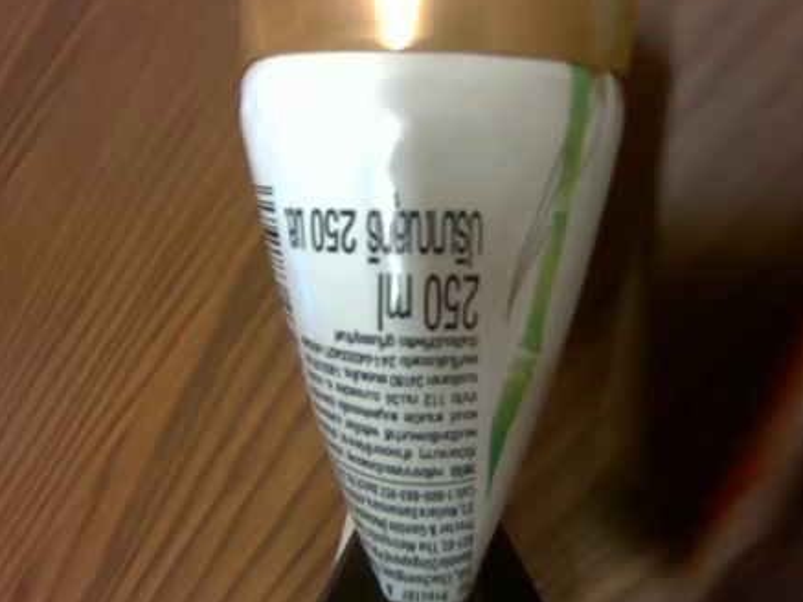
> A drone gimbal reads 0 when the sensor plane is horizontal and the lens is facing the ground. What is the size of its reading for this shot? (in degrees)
23
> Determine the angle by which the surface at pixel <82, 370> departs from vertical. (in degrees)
90
